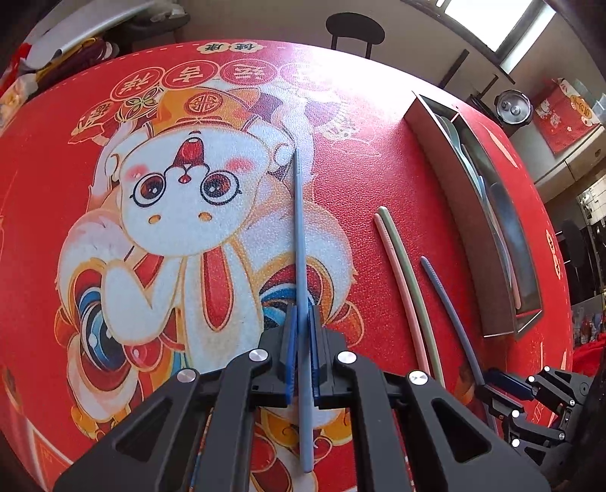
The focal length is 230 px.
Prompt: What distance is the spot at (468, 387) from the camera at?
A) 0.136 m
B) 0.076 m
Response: A

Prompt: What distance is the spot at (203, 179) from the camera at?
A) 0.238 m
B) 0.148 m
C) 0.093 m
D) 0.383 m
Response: B

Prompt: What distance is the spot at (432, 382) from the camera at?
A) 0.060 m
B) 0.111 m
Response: A

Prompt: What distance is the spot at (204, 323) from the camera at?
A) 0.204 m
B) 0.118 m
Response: B

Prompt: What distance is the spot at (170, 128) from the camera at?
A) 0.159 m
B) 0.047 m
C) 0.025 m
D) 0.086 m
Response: A

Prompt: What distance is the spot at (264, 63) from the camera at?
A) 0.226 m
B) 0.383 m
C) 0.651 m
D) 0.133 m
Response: A

